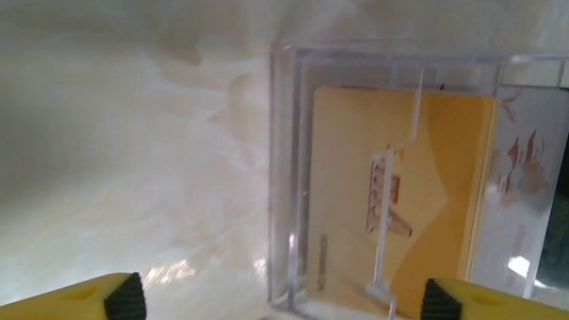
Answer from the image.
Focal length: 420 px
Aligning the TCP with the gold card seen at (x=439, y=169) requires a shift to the right.
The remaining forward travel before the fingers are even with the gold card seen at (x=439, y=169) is 5 centimetres.
